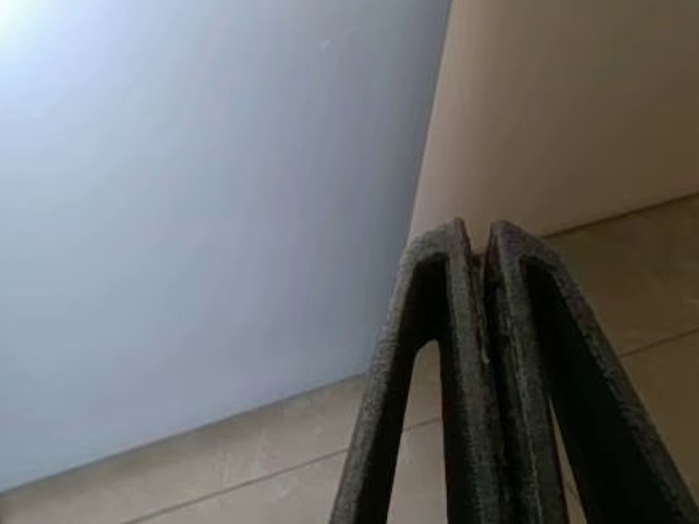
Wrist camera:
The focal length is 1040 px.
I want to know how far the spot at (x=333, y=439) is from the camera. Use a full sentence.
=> The range from the camera to the spot at (x=333, y=439) is 121.2 cm.
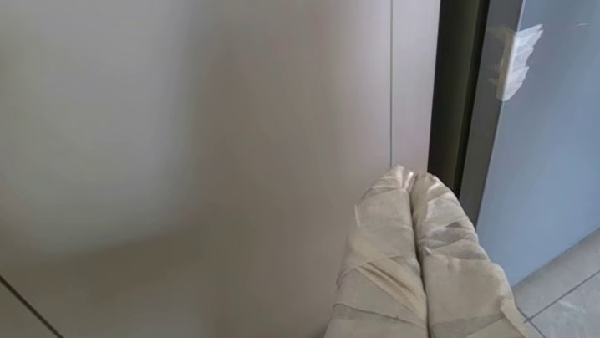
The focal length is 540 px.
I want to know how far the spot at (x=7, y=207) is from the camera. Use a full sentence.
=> The range from the camera to the spot at (x=7, y=207) is 49.0 cm.
